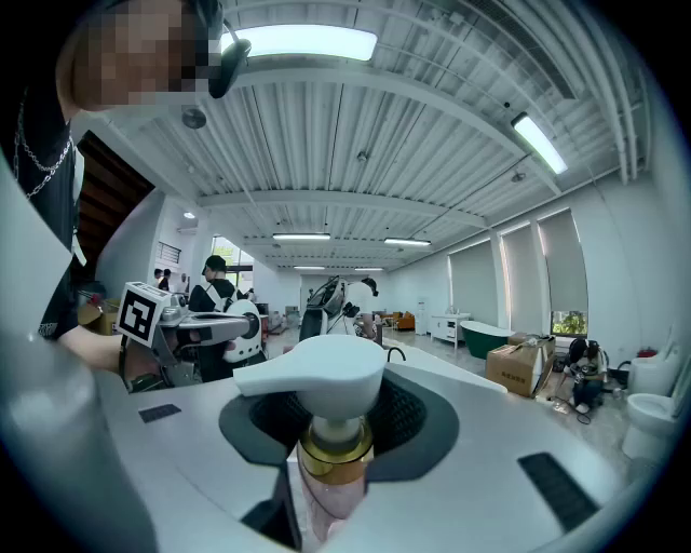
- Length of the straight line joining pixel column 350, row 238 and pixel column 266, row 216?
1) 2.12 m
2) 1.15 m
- 1) 2.12 m
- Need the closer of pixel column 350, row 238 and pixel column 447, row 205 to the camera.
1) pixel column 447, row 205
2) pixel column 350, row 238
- 1) pixel column 447, row 205
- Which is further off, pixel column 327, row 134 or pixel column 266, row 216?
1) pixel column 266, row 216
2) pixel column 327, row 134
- 1) pixel column 266, row 216
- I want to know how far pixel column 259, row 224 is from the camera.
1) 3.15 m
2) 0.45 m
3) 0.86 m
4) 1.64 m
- 1) 3.15 m
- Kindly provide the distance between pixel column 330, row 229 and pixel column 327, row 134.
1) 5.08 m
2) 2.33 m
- 2) 2.33 m
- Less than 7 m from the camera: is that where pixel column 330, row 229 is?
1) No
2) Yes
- 2) Yes
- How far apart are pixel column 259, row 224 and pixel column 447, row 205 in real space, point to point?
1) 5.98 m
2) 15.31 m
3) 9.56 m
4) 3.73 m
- 4) 3.73 m
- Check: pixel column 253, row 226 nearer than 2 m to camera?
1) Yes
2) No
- 2) No
